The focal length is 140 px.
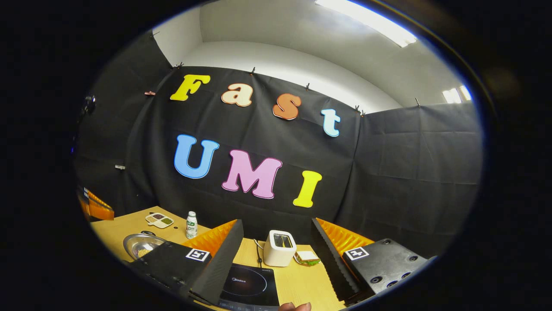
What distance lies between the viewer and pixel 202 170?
0.885 m

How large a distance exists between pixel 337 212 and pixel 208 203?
1113mm

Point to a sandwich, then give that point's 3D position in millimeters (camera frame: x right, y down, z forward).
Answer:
(307, 256), at (176, 657, 618)

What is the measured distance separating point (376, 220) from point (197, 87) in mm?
1893

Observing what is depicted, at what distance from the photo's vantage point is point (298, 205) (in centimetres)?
104.2

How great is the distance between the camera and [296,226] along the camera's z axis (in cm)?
102.6

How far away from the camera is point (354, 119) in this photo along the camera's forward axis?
4.202ft

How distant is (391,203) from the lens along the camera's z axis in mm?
719

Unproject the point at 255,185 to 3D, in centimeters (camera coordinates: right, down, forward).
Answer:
(-16.3, 22.7, 100.4)

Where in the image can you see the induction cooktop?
[248, 283]

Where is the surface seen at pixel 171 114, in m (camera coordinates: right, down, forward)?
(-0.798, -0.382, 0.774)

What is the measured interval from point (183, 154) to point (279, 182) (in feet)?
2.449

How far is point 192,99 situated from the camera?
0.845 metres

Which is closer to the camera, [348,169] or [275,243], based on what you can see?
[275,243]

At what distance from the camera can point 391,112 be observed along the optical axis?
94.4 centimetres

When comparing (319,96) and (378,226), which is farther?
(319,96)

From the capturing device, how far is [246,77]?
3.369 ft

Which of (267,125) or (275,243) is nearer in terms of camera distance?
(275,243)

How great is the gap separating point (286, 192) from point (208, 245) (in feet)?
3.216
